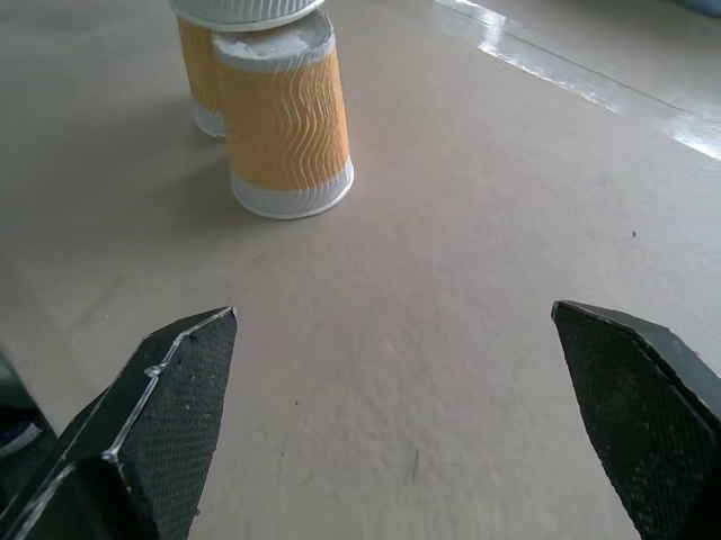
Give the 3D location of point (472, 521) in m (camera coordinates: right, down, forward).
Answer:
(0.042, 0.090, 0.158)

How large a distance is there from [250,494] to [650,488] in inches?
5.42

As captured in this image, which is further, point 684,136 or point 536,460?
point 684,136

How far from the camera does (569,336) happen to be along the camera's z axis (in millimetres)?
96

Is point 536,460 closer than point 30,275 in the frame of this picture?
Yes

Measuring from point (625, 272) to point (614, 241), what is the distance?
0.02 meters

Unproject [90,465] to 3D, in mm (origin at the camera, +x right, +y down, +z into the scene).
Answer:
(-33, 24, 55)

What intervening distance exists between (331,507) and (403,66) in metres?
0.29

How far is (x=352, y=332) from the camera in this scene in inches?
7.96

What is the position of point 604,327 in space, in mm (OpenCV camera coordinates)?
(46, 11, 82)

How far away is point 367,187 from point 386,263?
54 mm

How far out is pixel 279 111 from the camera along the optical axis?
205 mm

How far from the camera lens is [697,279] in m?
0.21

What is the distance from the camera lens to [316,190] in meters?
0.24

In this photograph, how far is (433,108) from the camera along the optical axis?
0.29 metres

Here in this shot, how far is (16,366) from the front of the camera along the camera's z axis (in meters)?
0.19

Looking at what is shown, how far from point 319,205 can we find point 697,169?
0.22m

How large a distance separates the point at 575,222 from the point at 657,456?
190 millimetres

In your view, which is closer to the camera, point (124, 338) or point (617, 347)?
point (617, 347)

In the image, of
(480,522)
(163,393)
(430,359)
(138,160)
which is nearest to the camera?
(163,393)

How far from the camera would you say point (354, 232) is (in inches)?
9.26

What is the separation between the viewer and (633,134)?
0.27 meters

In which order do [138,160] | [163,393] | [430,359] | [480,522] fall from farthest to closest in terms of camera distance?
1. [138,160]
2. [430,359]
3. [480,522]
4. [163,393]
